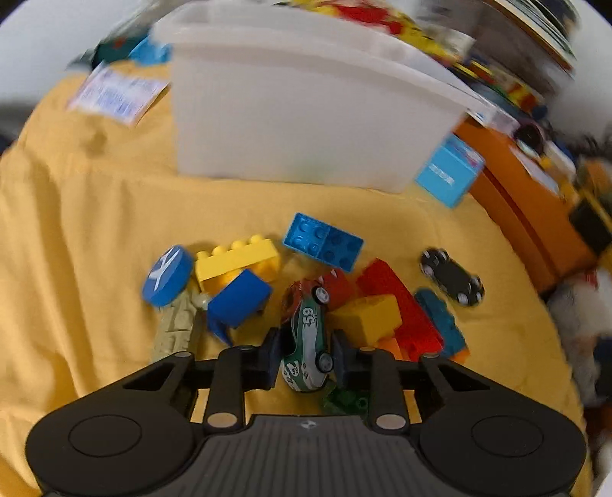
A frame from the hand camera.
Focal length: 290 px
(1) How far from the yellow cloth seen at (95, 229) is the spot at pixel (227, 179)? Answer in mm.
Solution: 119mm
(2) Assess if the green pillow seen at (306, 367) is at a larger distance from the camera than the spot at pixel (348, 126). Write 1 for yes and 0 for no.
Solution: Not visible
